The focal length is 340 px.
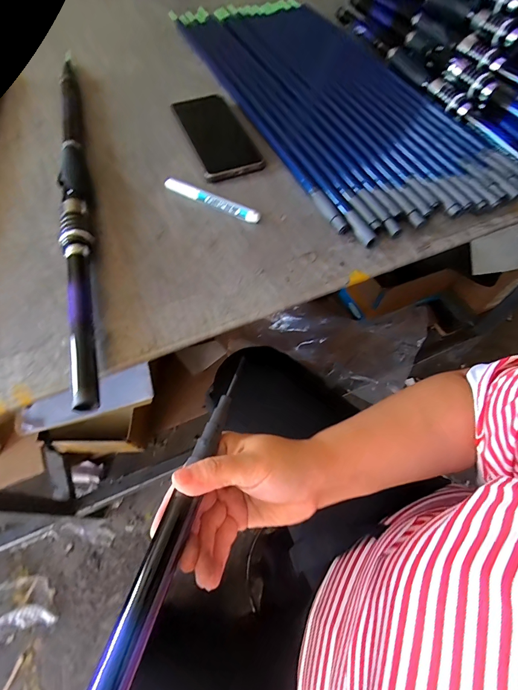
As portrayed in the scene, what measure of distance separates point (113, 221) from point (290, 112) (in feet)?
0.94

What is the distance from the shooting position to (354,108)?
469 mm

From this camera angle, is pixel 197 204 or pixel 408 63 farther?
pixel 408 63

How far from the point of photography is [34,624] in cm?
84.0

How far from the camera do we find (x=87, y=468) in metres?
0.98

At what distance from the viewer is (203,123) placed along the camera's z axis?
1.469ft

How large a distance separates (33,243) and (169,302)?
168 millimetres

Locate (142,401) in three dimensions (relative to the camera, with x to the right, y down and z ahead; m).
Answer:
(-0.271, 0.133, 0.794)

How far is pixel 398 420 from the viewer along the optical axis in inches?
11.70

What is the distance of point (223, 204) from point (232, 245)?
5.3 centimetres

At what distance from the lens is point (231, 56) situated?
21.35 inches

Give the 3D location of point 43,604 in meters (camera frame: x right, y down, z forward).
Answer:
(-0.541, 0.651, 0.855)

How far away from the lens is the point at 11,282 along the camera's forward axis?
0.33 m

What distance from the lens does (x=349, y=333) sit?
0.99 m

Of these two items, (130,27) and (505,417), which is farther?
(130,27)

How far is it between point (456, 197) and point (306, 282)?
0.667ft

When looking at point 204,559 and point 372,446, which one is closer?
point 204,559

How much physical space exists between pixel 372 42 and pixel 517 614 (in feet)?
2.50

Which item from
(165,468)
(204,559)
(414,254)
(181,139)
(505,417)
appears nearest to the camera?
(204,559)

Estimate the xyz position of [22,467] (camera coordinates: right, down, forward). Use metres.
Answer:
(-0.636, 0.330, 0.915)

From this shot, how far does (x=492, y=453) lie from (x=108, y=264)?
388mm

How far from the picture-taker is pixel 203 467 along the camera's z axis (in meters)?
0.22

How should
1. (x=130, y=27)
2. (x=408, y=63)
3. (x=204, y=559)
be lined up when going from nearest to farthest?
(x=204, y=559), (x=408, y=63), (x=130, y=27)
